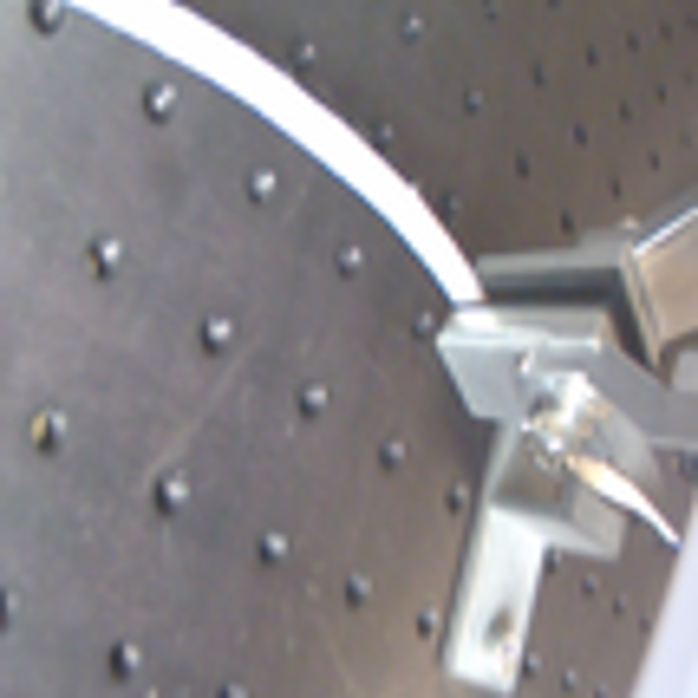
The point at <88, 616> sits 11.2 cm from the camera.
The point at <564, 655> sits 20.4 cm from the camera.
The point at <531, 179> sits 19.2 cm from the camera.
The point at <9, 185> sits 10.4 cm from the camera.
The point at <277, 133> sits 13.7 cm from the camera.
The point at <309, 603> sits 14.2 cm from the camera.
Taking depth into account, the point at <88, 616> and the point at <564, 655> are 15.1 cm apart.
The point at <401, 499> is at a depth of 15.9 cm.
